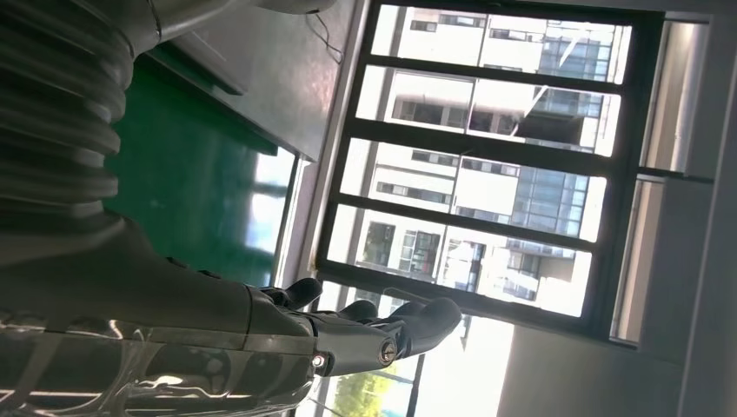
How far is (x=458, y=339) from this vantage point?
2.103m

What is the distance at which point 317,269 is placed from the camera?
2.275 metres

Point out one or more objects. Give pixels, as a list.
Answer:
- window (487, 165)
